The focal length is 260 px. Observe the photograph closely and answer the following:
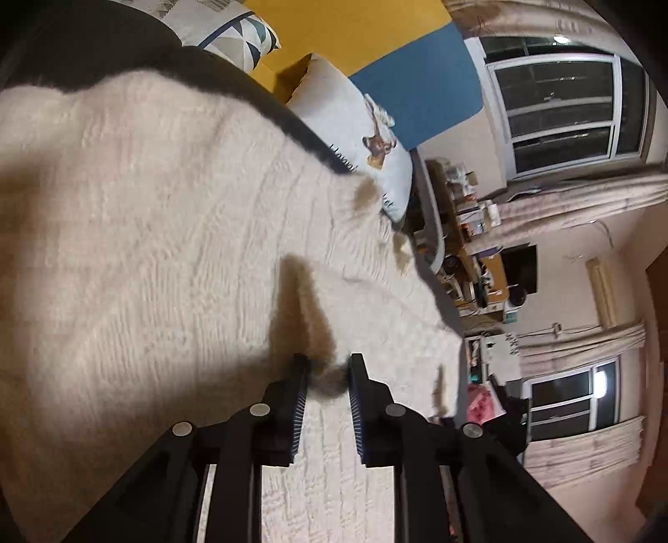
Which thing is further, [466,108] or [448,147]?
[448,147]

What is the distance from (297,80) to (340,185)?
0.60 metres

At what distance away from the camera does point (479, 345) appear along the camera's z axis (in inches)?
94.58

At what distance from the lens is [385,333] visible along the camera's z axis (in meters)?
0.20

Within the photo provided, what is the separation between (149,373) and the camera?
0.211ft

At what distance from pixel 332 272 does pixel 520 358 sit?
10.015 ft

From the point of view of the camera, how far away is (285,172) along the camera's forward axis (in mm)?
132

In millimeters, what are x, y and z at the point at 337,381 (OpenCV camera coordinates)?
(6, 45, 126)

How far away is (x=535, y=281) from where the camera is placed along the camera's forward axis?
1.95m

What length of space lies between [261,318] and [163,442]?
6.4cm

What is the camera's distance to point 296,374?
0.10 m

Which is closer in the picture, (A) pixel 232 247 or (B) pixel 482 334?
(A) pixel 232 247

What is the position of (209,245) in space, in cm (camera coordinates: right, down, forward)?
(-4.5, -1.8, 9.1)

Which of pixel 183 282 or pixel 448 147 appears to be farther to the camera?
pixel 448 147

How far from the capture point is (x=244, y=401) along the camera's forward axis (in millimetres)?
92

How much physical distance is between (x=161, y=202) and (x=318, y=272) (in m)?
0.09

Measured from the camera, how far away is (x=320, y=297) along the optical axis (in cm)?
13.3
